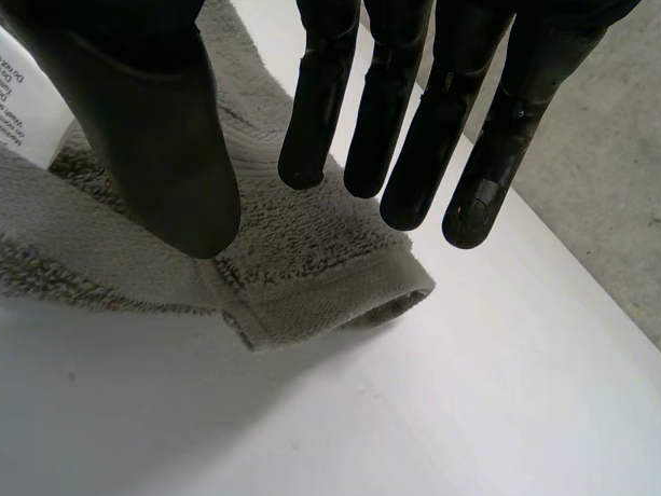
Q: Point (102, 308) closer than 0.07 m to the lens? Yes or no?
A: no
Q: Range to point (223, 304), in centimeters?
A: about 15.5 cm
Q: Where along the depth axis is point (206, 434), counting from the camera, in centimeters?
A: about 12.8 cm
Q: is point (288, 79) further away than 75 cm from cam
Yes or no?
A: no
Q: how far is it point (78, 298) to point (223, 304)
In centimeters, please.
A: about 4.6 cm
